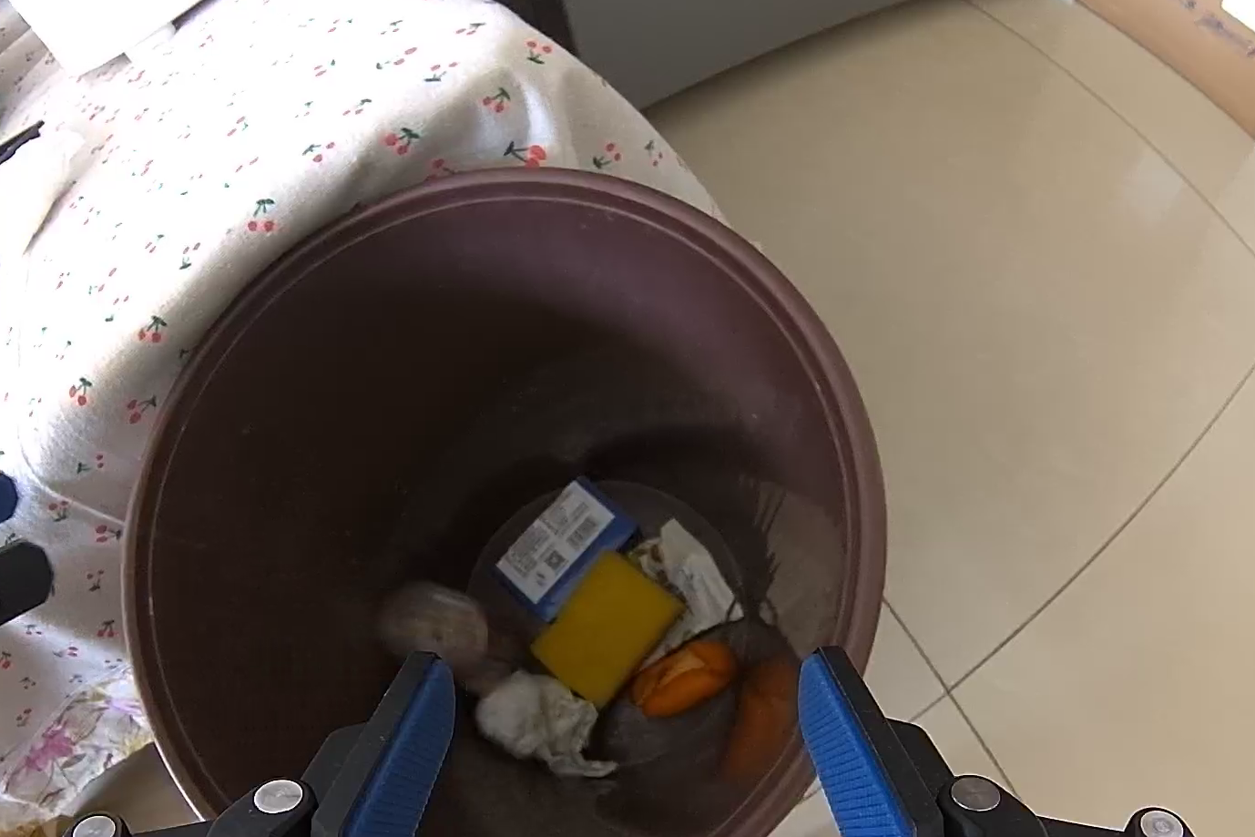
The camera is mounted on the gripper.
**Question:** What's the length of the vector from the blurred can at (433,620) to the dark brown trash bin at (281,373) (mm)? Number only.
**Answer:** 162

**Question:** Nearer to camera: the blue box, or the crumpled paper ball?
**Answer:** crumpled paper ball

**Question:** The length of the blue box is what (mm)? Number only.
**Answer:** 85

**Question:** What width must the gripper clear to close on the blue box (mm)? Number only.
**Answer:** 48

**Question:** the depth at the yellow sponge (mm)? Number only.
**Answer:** 367

